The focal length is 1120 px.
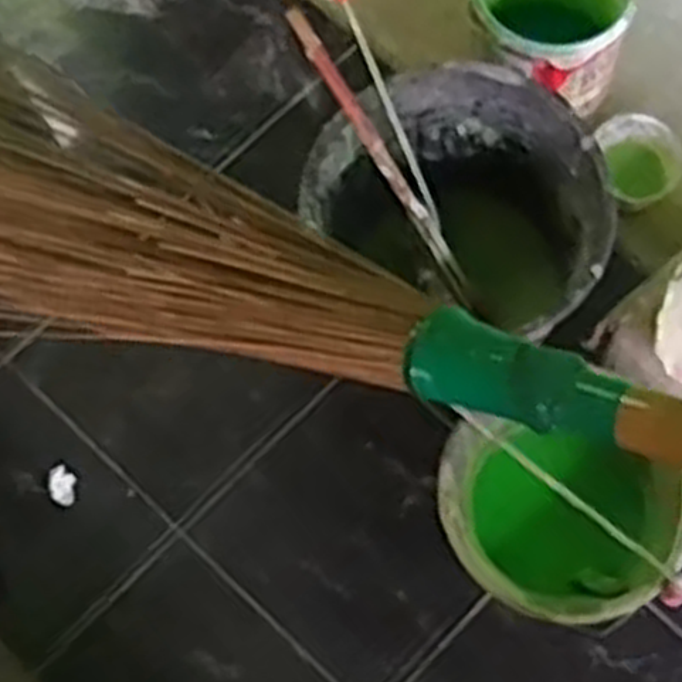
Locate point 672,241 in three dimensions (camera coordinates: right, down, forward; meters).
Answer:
(0.415, -0.122, 1.389)

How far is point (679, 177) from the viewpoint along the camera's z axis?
137.3 cm

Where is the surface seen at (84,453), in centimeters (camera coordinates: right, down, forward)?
(-30.2, 13.5, 134.5)

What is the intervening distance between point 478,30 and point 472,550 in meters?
0.61

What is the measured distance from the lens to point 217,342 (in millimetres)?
710

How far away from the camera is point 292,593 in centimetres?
127.2

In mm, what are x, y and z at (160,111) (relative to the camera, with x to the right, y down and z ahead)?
(-234, -299, 1525)

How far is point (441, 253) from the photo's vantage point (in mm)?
1230

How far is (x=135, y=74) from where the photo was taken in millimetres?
1544

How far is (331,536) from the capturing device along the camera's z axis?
129.2 cm

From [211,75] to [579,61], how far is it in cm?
48.0

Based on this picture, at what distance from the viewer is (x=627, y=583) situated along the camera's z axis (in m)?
1.09

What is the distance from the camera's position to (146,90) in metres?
1.54

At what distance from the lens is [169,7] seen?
5.039 ft

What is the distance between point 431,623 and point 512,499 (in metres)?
0.20

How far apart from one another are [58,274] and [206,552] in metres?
0.59

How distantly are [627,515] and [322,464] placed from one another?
0.38 m
